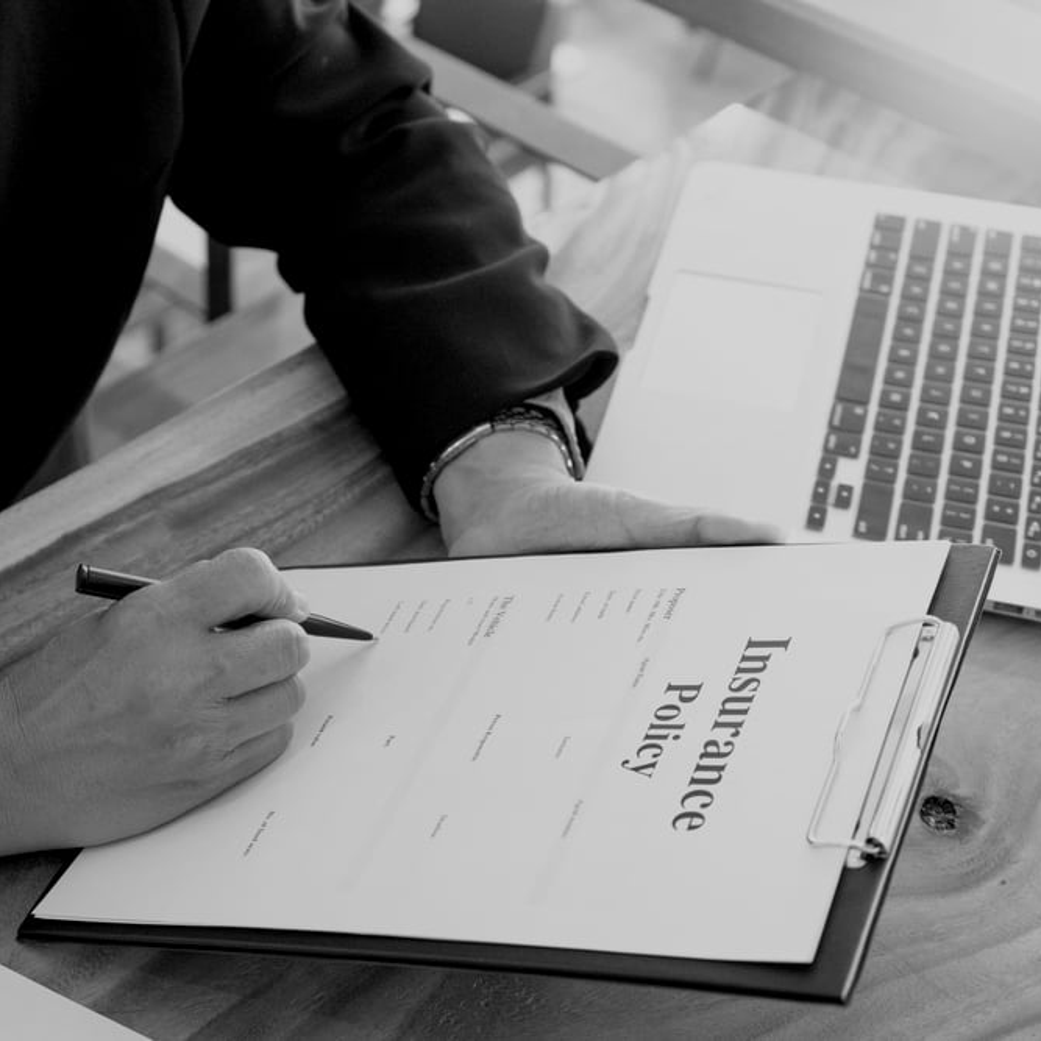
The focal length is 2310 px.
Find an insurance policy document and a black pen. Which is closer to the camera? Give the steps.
Insurance policy document: at (553, 756), depth ≈ 83.9 cm
Black pen: at (131, 586), depth ≈ 92.9 cm
Depths: 83.9 < 92.9
Answer: insurance policy document
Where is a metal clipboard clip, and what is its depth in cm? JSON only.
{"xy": [895, 743], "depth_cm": 79.6}
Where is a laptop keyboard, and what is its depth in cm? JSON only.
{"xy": [948, 389], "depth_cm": 107.3}
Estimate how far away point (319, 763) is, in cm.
88.0
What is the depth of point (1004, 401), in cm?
106.7
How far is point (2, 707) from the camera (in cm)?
90.3
